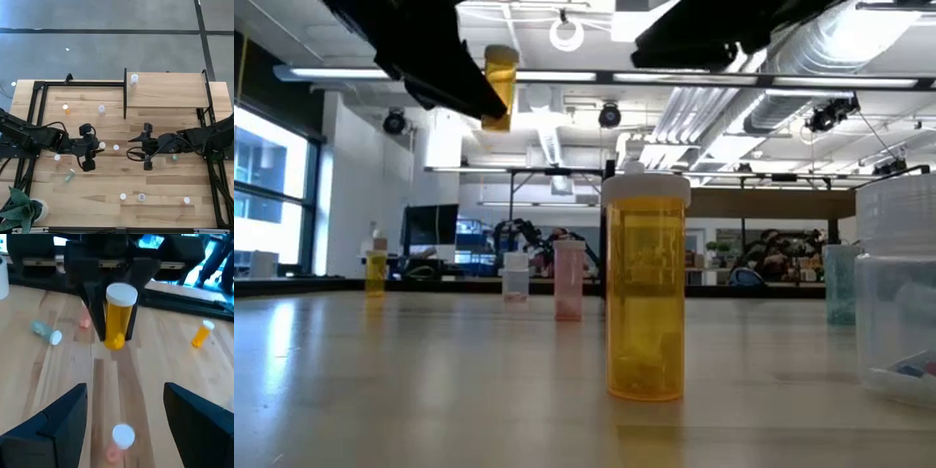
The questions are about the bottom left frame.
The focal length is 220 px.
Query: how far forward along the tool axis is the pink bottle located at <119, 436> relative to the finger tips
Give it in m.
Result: Still 0.096 metres.
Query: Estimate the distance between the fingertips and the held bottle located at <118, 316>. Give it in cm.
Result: Estimated at 9.2 centimetres.
